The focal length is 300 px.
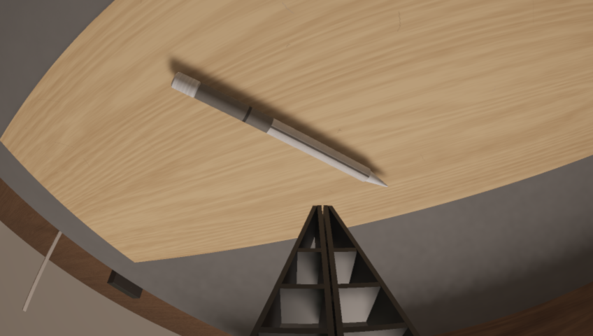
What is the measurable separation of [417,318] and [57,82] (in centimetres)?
51.3

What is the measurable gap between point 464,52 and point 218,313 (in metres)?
0.459

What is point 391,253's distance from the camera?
0.258 meters

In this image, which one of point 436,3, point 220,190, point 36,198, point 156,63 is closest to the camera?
point 436,3

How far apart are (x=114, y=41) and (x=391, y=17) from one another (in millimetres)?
143

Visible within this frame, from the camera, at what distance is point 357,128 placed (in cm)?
16.5

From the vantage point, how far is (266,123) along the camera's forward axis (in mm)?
157

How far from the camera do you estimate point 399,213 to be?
216 mm

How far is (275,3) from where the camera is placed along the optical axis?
120 mm

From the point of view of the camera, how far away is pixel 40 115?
16.9 cm

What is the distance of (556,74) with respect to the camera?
123mm

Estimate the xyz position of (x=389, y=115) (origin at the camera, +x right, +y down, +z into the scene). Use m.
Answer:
(0.051, -0.029, 0.158)

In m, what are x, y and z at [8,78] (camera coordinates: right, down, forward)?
(-0.218, -0.068, 0.145)

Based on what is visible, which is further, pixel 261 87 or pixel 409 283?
pixel 409 283

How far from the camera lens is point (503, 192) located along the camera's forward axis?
0.194 metres

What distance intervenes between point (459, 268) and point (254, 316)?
297 millimetres

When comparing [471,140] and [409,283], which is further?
[409,283]
